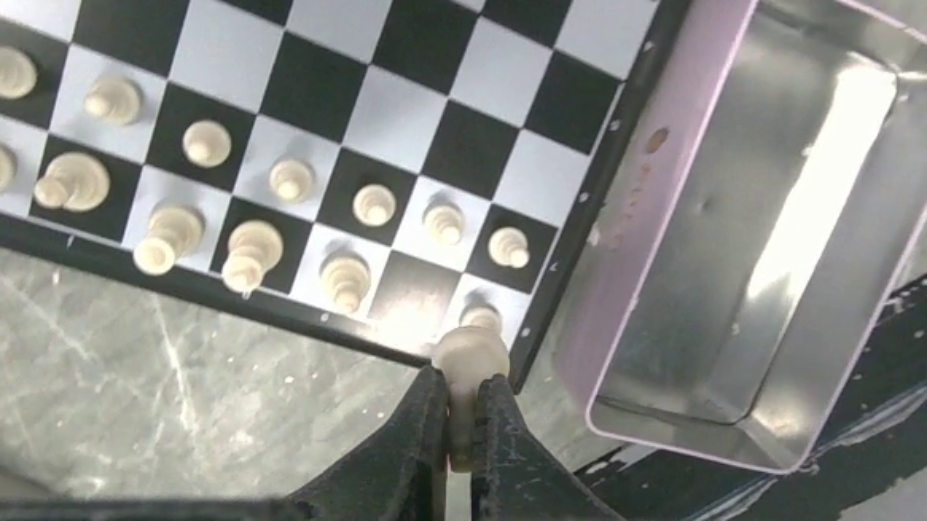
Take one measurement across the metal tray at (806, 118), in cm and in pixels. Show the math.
Real size ≈ 12.8 cm
Opposite edges: (621, 167), (887, 292)
Size in the image = √((887 − 621)² + (292 − 167)²) = 294 px
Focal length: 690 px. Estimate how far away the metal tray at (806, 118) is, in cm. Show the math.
Depth = focal length × real size ÷ size in the image = 690 × 12.8 ÷ 294 = 30.0 cm
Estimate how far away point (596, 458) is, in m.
0.352
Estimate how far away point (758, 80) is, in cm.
30.3
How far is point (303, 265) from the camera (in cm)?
27.1
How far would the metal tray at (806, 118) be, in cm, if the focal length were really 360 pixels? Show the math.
Depth = focal length × real size ÷ size in the image = 360 × 12.8 ÷ 294 = 15.7 cm
